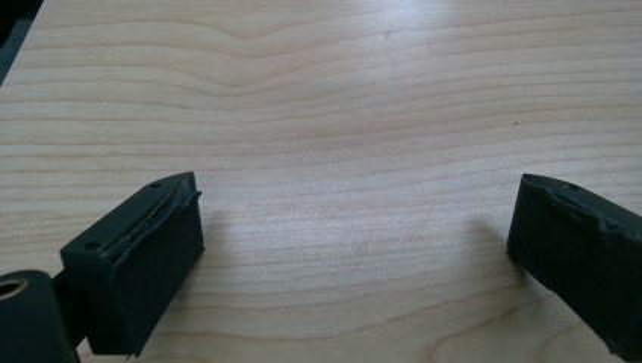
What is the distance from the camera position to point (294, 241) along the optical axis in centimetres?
9.9

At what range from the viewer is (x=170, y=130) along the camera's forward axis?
115 mm

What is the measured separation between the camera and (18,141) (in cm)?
11.4

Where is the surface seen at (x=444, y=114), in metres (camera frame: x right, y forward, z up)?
(0.044, 0.117, 0.024)

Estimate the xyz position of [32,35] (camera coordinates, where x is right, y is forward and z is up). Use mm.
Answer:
(-119, 134, 60)

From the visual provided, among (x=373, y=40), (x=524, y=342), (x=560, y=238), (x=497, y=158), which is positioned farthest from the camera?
(x=373, y=40)

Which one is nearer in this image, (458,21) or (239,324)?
(239,324)

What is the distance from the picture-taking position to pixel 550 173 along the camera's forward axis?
108 millimetres

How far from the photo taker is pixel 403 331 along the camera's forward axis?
89 millimetres

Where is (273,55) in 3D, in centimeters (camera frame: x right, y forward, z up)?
(-1.9, 12.9, 5.0)

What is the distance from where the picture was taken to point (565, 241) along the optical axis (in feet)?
0.216

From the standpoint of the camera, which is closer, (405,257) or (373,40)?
(405,257)

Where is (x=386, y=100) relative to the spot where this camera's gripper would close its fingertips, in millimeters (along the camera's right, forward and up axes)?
(14, 6, 37)

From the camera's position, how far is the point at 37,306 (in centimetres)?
5.0

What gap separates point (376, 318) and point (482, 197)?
0.167ft

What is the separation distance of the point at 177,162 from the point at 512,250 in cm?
10.8

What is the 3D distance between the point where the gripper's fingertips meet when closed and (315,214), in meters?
0.016

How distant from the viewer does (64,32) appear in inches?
5.32

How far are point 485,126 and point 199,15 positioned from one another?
123 mm

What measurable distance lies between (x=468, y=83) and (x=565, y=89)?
0.036 meters

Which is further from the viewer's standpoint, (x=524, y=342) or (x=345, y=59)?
(x=345, y=59)

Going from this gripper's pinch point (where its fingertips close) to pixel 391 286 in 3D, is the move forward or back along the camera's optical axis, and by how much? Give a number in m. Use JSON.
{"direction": "back", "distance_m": 0.020}

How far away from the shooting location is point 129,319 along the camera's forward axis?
0.197ft

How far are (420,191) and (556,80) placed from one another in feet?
0.238

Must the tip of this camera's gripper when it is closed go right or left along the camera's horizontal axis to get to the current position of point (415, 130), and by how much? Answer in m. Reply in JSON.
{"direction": "right", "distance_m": 0.023}

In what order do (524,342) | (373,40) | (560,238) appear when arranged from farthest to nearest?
(373,40) > (524,342) > (560,238)

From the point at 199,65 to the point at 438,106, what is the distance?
92 mm
